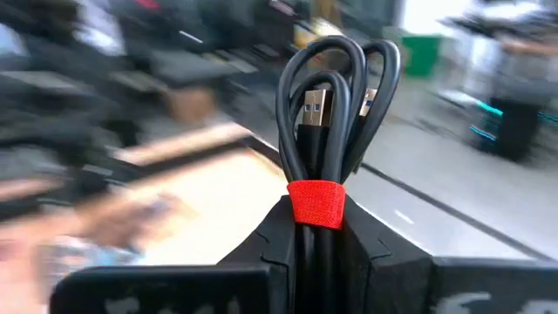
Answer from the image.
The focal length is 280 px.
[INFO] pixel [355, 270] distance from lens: 0.069 metres.
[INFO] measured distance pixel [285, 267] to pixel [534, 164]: 2.831 metres.
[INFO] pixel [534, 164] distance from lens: 2.144 metres.
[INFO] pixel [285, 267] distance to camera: 0.059 metres.
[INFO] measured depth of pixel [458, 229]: 1.559 metres.
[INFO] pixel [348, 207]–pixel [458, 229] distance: 1.791 metres.
